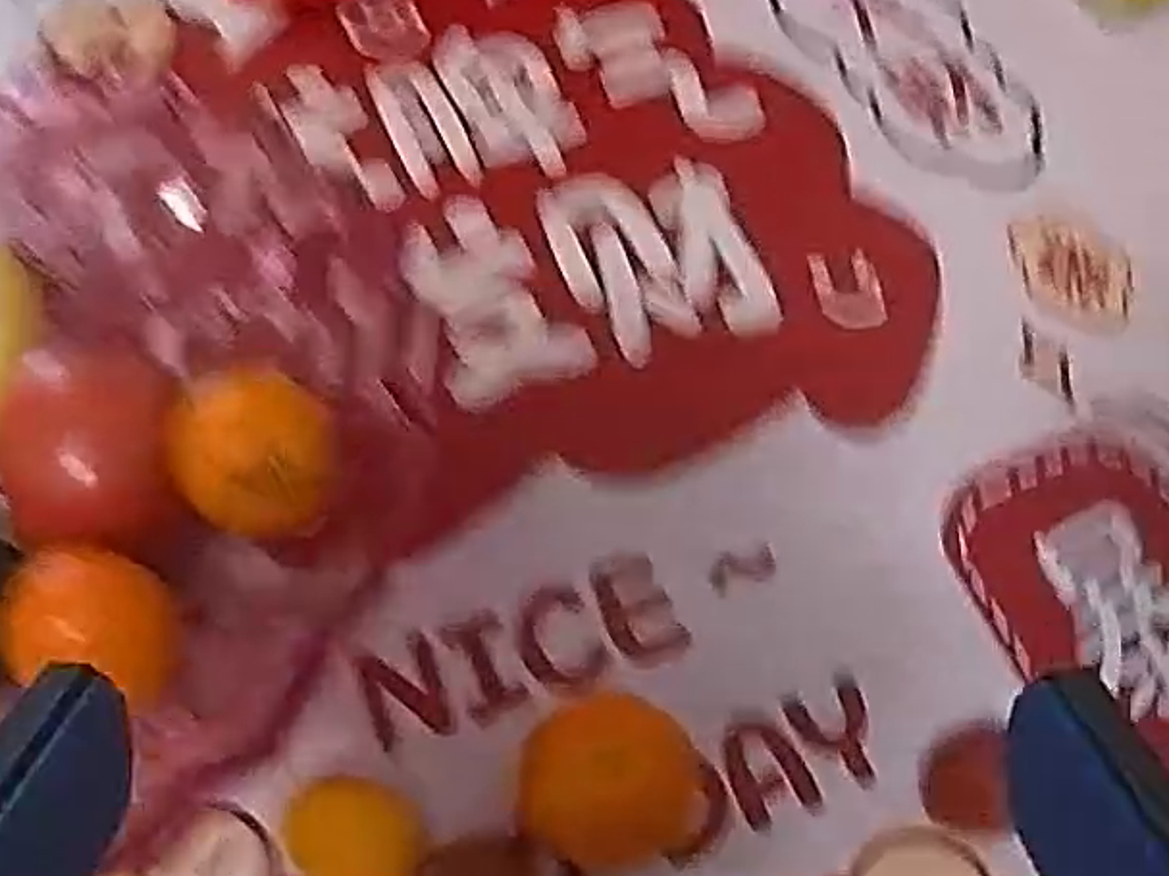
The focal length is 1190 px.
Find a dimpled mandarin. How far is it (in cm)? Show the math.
Pixel: (609, 771)
Opposite edges: (520, 781), (700, 781)
Size in pixels = 700 - 520 = 180 px
Real size ≈ 4.4 cm
Depth = focal length · real size / size in pixels = 1190 · 4.4 / 180 = 29.1 cm
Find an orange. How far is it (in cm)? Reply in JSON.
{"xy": [74, 605], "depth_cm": 26.2}
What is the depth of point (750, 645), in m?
0.327
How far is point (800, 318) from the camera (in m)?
0.398
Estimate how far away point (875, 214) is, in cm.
42.8
